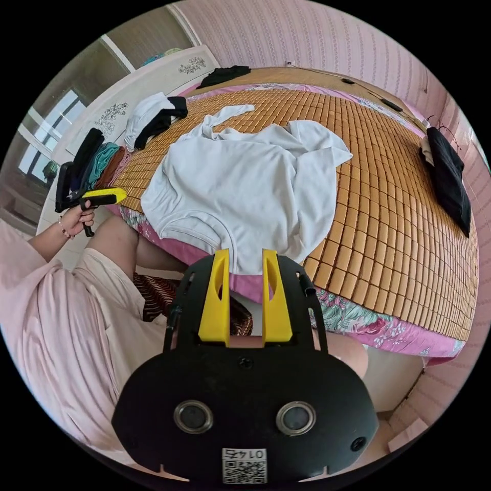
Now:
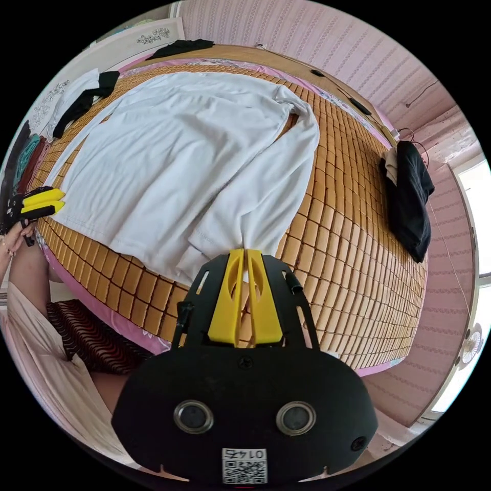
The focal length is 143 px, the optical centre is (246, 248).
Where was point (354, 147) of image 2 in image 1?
[397, 142]
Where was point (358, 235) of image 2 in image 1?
[415, 203]
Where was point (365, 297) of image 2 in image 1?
[431, 253]
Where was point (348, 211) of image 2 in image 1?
[404, 186]
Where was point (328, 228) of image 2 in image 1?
[393, 197]
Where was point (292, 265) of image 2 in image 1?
[377, 219]
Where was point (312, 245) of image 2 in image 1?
[386, 206]
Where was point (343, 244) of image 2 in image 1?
[406, 208]
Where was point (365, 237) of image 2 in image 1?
[421, 205]
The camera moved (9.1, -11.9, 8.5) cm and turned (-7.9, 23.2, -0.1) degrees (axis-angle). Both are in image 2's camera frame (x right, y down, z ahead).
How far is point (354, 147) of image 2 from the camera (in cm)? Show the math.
Match in image 1: (397, 142)
Lens distortion: too large to triangulate
Depth ≈ 28.5 cm
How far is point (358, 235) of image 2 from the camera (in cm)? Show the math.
Match in image 1: (415, 203)
Lens distortion: too large to triangulate
Depth ≈ 23.6 cm
